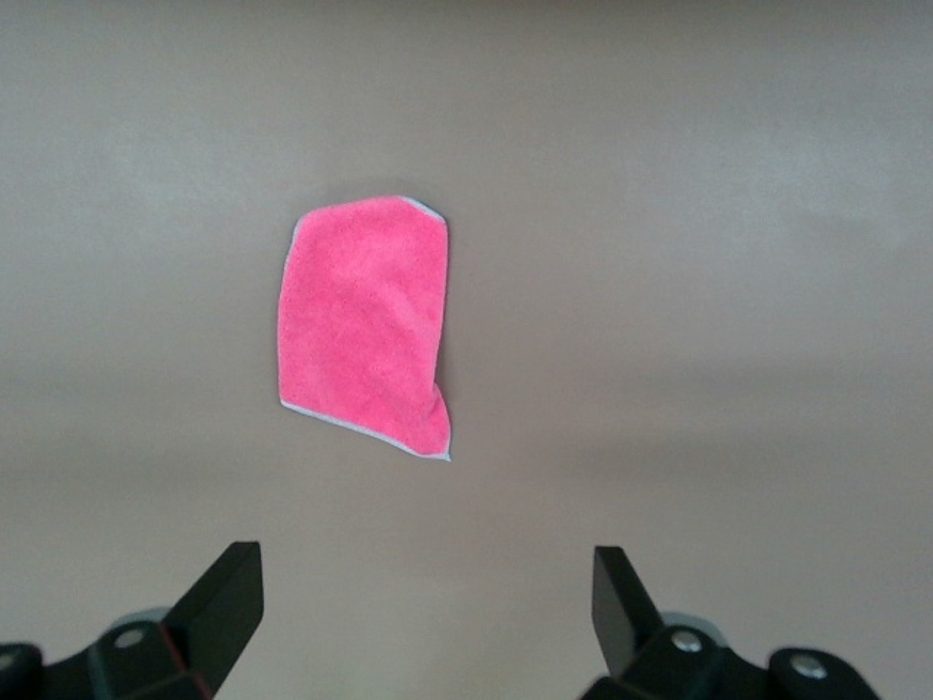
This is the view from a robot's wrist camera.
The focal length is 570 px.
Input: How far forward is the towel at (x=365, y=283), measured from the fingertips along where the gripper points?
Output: ~0.403 metres
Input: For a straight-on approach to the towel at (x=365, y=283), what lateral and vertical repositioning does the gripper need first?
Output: left by 0.088 metres; up by 0.081 metres
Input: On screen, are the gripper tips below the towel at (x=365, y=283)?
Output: yes
